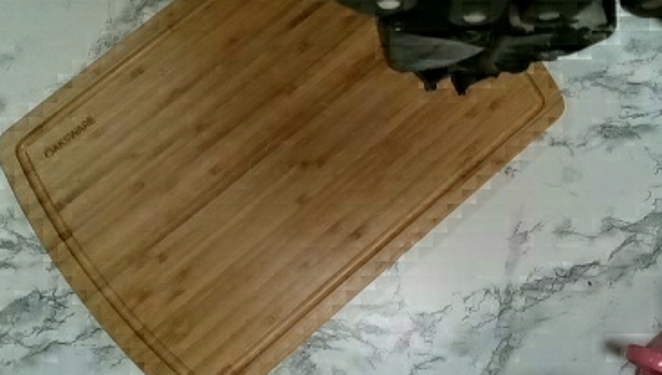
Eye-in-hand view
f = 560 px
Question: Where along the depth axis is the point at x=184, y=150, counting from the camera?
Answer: About 47 centimetres.

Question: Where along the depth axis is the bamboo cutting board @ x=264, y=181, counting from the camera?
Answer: About 46 centimetres.

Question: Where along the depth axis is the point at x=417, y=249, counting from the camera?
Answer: About 46 centimetres.

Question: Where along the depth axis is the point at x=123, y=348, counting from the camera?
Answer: About 44 centimetres.

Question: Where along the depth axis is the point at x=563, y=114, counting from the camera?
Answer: About 48 centimetres.

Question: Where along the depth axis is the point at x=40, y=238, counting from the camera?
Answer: About 46 centimetres.

